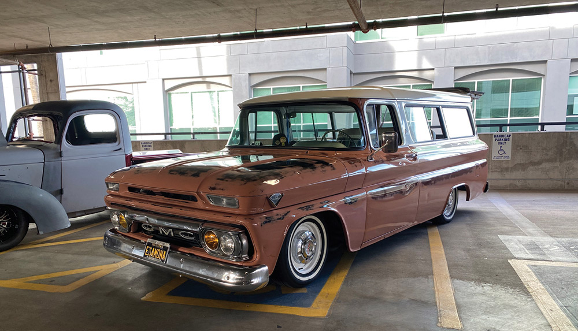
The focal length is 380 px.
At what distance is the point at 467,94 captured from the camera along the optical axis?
6281 mm

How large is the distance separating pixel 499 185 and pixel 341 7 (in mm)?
5456

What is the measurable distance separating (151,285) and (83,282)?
0.73 metres

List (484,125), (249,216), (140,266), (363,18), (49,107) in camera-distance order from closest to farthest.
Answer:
(249,216)
(140,266)
(49,107)
(363,18)
(484,125)

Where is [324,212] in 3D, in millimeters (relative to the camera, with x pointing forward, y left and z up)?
(3625, -342, -456)

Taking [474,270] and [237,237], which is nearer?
[237,237]

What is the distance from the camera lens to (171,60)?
18641mm

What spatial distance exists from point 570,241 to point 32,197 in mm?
6991

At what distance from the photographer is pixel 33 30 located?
934cm

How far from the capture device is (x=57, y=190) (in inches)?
218

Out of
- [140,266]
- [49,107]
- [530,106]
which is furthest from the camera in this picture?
[530,106]

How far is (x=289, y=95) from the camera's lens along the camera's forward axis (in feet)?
14.9

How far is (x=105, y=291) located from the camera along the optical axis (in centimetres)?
364

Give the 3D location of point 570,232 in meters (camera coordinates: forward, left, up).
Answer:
(5.32, -3.97, -0.95)

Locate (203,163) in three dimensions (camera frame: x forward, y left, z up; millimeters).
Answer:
(3605, 821, 22)

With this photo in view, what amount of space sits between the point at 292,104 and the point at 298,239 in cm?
173

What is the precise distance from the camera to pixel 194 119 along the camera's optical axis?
19281 millimetres

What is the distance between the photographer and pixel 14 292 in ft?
12.1

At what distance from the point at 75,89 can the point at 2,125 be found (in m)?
8.22

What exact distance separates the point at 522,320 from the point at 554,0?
21.9 feet

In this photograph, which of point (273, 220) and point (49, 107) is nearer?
point (273, 220)

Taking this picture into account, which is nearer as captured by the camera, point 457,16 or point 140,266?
point 140,266

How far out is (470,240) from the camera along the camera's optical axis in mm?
5023
